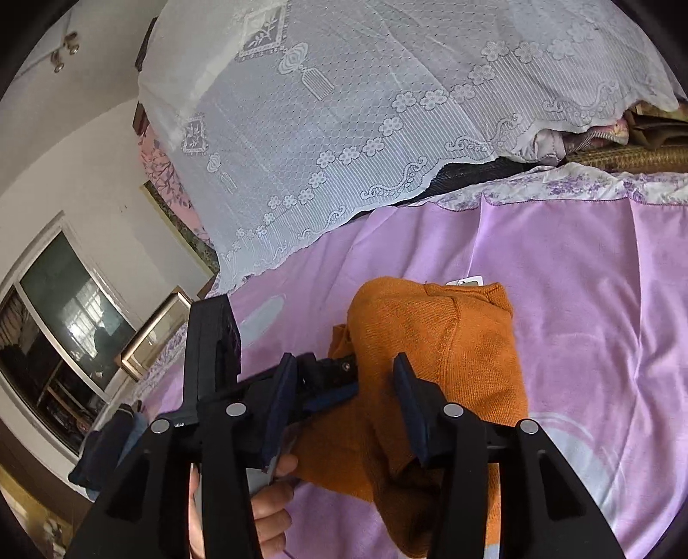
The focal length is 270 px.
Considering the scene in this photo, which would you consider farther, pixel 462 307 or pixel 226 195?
pixel 226 195

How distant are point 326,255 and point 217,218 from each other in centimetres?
56.1

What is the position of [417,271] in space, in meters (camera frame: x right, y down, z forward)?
(0.098, -0.029, 0.352)

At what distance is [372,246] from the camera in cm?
45.8

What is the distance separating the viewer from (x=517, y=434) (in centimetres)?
6.2

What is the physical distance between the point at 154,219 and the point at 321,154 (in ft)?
4.481

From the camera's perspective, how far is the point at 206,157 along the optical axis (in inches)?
27.64

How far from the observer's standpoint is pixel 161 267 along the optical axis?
134.2cm

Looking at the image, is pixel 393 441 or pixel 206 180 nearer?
pixel 393 441

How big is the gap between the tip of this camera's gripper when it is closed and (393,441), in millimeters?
44

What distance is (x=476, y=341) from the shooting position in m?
0.141

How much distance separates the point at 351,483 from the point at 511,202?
39.3 centimetres

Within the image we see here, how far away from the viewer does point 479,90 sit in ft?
1.044

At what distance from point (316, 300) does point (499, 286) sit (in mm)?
303

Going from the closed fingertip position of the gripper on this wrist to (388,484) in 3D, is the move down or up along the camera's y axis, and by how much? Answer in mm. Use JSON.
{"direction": "down", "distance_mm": 54}

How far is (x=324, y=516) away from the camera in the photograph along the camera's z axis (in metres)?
0.167

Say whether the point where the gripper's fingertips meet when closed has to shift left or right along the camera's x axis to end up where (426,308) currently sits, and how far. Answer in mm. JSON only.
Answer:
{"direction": "right", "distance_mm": 47}

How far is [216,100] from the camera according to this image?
53.9cm

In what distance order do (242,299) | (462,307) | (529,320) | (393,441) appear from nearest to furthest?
(393,441), (462,307), (529,320), (242,299)

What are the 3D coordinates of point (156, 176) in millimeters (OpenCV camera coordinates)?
(-1136, -700, 1180)

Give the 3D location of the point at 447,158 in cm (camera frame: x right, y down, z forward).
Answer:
(20.4, -27.0, 45.3)

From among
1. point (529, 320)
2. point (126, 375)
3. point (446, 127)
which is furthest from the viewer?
point (126, 375)

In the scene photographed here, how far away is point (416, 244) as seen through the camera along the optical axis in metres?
0.386

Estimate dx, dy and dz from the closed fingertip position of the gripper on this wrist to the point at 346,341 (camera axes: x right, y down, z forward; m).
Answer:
(0.000, 0.015, 0.152)

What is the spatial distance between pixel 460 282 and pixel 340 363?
0.200m

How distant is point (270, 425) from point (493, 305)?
0.183m
